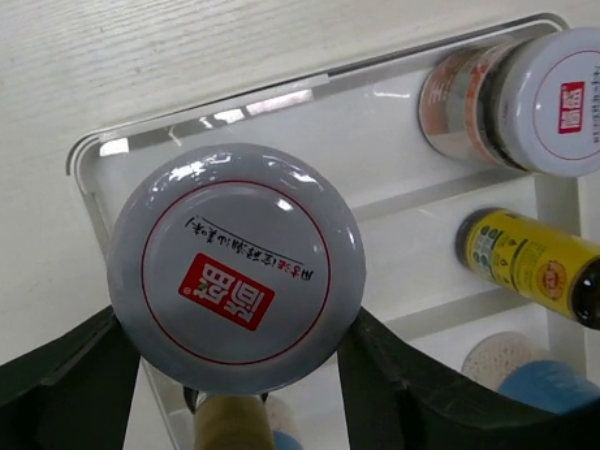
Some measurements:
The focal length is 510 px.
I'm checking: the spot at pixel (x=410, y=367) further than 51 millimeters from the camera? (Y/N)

Y

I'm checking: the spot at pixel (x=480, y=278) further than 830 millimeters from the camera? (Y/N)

N

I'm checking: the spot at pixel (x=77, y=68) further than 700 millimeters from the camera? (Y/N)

N

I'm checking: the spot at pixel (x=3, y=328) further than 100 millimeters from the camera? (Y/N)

Y

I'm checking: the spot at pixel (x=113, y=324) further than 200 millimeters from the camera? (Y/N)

N

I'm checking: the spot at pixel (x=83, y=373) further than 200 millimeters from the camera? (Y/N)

N

